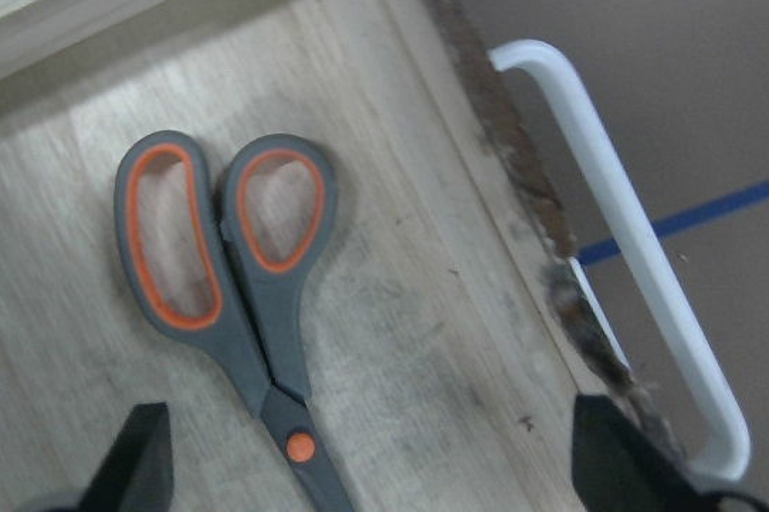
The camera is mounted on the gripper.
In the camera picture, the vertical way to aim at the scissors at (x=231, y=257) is up.
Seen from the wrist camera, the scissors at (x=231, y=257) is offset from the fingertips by 4cm left.
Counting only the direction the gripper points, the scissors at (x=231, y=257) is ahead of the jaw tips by 8cm.
